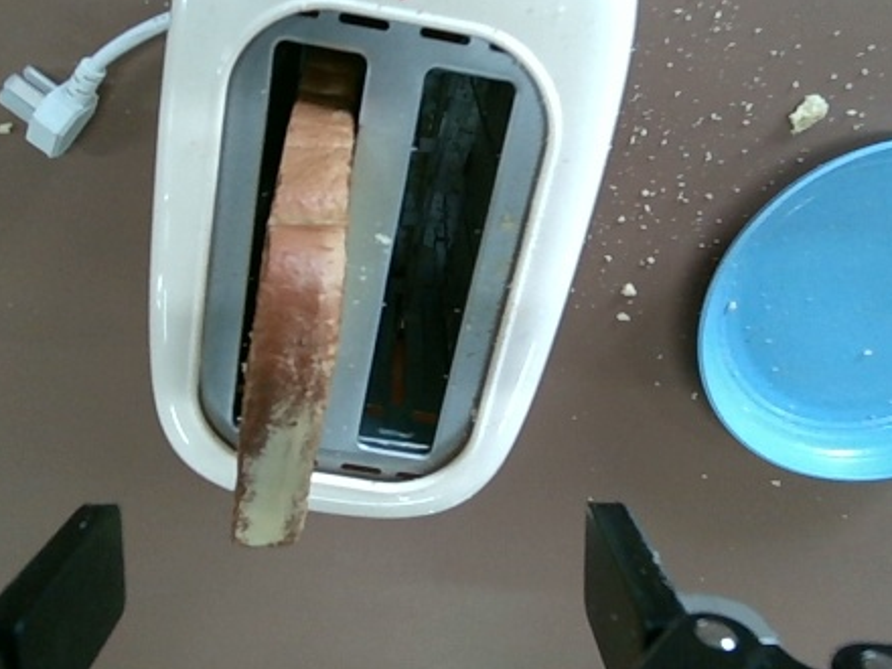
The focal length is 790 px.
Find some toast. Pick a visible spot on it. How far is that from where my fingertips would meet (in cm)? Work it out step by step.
Where the fingertips would meet: pixel (356, 520), depth ~ 16.4 cm
Toast: pixel (301, 319), depth ~ 16.3 cm
Forward = object depth - fingertip depth = 16.3 - 16.4 = -0.1 cm
Right of the fingertips ~ -1.1 cm
Down from the fingertips ~ -4.2 cm
Distance = sqrt(forward**2 + right**2 + down**2) = sqrt((-0.1)**2 + (-1.1)**2 + (-4.2)**2) = 4.3 cm
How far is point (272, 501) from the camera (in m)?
0.179
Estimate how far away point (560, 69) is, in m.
0.207
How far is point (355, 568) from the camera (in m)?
0.491
